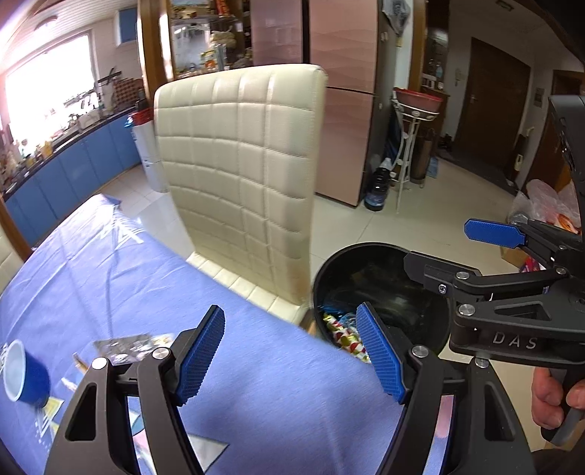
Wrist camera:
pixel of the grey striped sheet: no grey striped sheet visible
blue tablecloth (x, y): x=103, y=277
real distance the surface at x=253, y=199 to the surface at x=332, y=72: 1.103 m
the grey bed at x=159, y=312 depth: no grey bed in view
